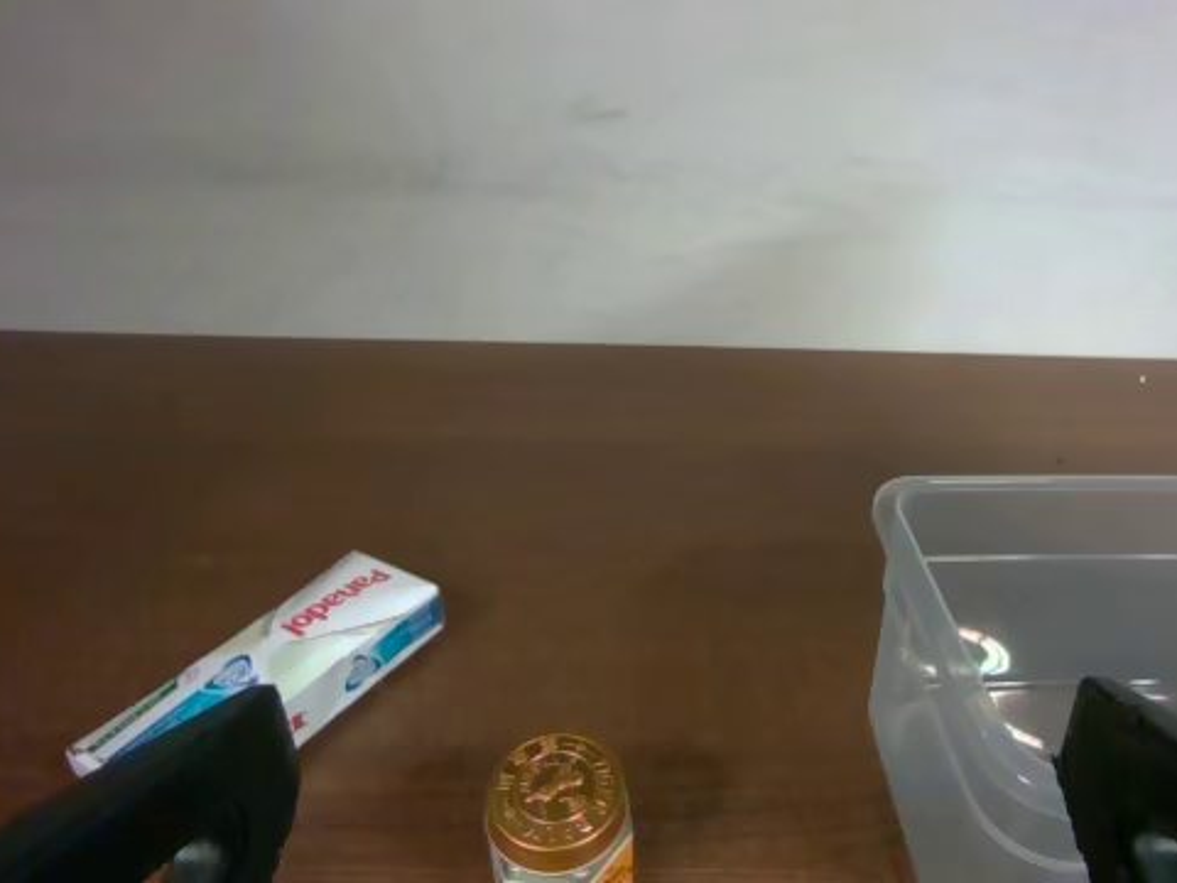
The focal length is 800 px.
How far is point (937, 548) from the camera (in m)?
0.296
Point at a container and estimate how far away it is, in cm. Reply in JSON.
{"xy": [1175, 506], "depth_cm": 29.2}
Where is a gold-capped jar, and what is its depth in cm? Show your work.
Position in the image: (557, 805)
Opposite edges: (486, 808), (628, 808)
Apparent span = 628 - 486 = 142 px
Real span ~ 4.0 cm
Distance from the camera = focal length * real span / apparent span = 800 * 4.0 / 142 = 22.5 cm
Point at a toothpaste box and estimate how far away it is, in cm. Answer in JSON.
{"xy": [270, 663], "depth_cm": 28.8}
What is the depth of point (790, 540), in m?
0.420
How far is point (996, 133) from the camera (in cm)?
57.7
